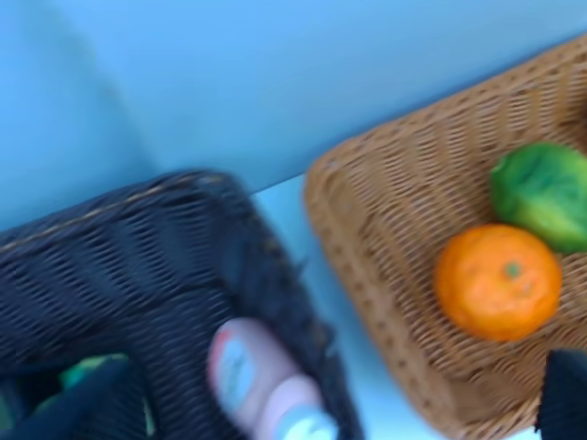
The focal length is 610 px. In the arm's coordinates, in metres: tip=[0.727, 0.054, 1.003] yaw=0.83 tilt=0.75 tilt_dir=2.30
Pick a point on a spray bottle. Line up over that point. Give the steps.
Spray bottle: pixel (266, 391)
Going straight down, the gripper lands at: (300, 411)
Gap right in the picture: about -0.016 m
Gap up in the picture: about 0.010 m
Picture right, in the arm's axes = (cos(yaw), sin(yaw)) = (cos(0.83), sin(0.83)) = (0.675, 0.738)
Picture up, in the arm's axes = (-sin(yaw), cos(yaw)) = (-0.738, 0.675)
Move = gap right * picture right + gap up * picture up = -0.016 * (0.675, 0.738) + 0.010 * (-0.738, 0.675) = (-0.018, -0.005) m
Goal = tip + move = (0.727, 0.054) + (-0.018, -0.005) = (0.709, 0.049) m
Distance to move = sqrt((-0.018)^2 + (-0.005)^2) = 0.019 m
Lined up before moving (within 0.02 m)? 0.019 < 0.02, so yes
